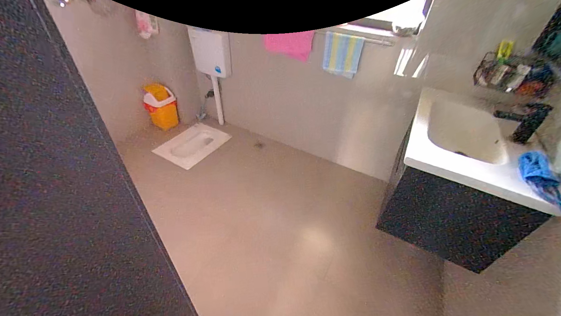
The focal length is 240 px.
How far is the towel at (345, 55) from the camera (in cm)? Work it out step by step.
Edge pixels: (346, 34), (336, 75)
Physical size ≈ 27.3 cm
Size in the image = √((346 − 336)² + (75 − 34)²) = 42 px
Depth = focal length × physical size / size in the image = 240 × 27.3 / 42 = 156.0 cm
